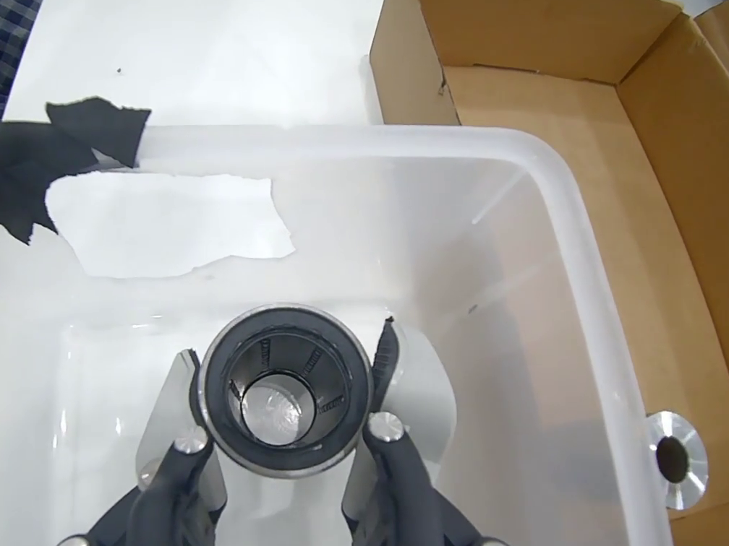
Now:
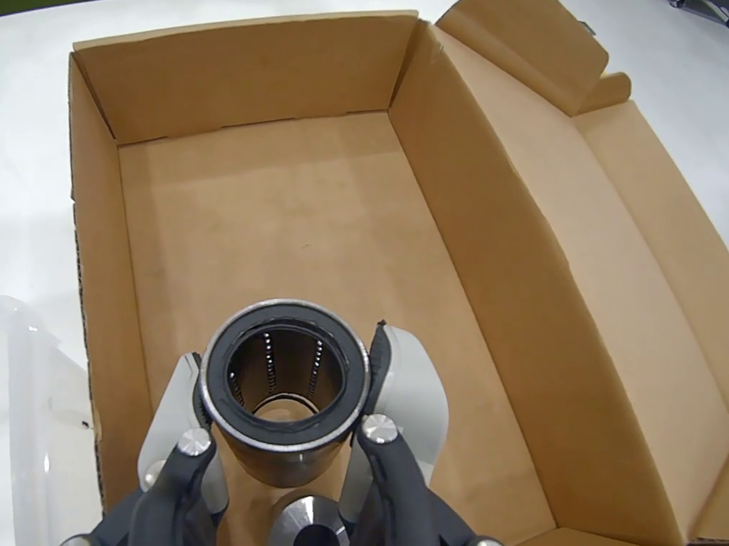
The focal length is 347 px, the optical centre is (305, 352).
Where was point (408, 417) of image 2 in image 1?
moved
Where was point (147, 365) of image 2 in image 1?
hidden
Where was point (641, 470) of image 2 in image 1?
out of view
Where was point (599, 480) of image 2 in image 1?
out of view
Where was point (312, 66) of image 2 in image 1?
[585, 25]
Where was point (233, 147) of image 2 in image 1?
[486, 85]
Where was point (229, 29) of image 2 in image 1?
out of view
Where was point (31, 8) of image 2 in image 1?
out of view
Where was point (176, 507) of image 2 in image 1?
on the gripper
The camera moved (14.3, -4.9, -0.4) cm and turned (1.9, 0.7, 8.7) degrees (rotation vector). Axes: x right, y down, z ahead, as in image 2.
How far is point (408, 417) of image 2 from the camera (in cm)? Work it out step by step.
In image 1: it moved, so can't triangulate
Depth by eye: about 9.9 cm
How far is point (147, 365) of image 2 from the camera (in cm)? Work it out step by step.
In image 1: hidden, so can't triangulate
Depth by eye: about 19.0 cm
